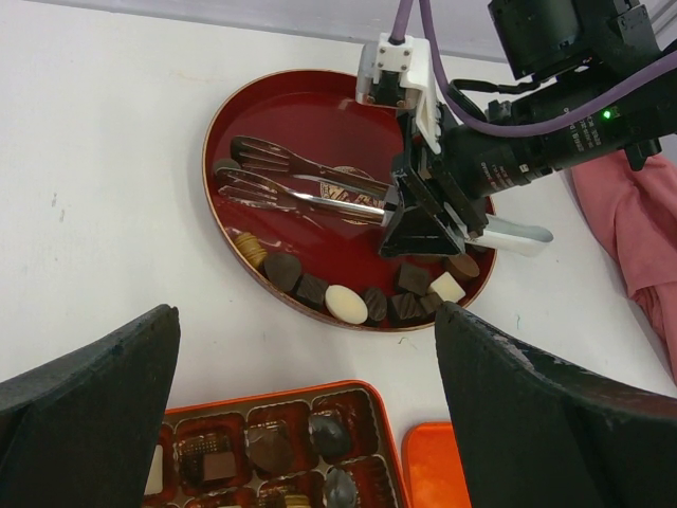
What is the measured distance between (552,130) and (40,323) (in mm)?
362

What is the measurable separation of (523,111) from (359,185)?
18.5cm

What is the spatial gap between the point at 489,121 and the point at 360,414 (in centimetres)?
21.8

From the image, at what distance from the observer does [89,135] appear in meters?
0.387

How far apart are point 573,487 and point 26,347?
0.331 m

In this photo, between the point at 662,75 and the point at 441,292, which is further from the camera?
the point at 441,292

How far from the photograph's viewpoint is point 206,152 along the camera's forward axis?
0.387 metres

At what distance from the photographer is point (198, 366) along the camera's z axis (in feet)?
1.077

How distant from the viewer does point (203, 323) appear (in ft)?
1.132

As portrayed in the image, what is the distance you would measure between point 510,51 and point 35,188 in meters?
0.362

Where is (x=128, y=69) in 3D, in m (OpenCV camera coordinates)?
(-0.208, -0.183, 0.439)

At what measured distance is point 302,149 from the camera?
1.515 feet

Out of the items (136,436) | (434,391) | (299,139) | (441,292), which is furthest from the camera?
(299,139)

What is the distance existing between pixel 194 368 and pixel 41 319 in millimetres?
111

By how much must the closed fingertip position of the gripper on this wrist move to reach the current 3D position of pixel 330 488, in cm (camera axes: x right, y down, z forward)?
(0.6, 13.0, 14.1)

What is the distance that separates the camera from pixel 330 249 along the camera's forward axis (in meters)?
0.414

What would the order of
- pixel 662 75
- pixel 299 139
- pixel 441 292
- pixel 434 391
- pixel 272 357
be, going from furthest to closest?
1. pixel 299 139
2. pixel 441 292
3. pixel 434 391
4. pixel 272 357
5. pixel 662 75

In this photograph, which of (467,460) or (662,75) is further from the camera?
(662,75)

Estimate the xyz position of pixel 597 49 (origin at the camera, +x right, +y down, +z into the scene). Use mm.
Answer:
(148, -118, 270)

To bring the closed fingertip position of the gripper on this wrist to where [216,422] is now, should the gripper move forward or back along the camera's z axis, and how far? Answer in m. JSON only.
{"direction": "forward", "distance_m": 0.129}

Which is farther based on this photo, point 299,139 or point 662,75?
point 299,139

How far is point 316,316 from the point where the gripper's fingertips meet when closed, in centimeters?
21.6

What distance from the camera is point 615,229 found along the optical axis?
1.817 ft

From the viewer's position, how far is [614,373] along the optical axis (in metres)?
0.473

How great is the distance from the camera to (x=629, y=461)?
0.061 meters

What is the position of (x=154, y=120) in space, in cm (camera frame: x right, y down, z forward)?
(-17.3, -12.6, 42.0)

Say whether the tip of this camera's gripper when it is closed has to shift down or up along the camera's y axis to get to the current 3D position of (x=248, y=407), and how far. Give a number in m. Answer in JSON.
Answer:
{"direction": "down", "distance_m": 0.076}
